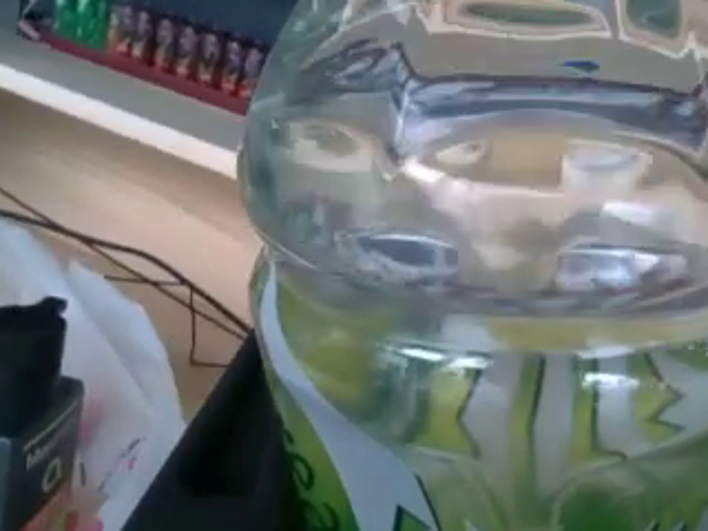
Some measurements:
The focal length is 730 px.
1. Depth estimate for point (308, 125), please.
Roughly 7.9 centimeters.
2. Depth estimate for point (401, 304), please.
Roughly 7.2 centimeters.
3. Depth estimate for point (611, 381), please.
Roughly 6.7 centimeters.
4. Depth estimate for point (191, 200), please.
Roughly 67.3 centimeters.
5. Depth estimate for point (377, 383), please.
Roughly 7.3 centimeters.
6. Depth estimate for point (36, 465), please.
Roughly 31.7 centimeters.
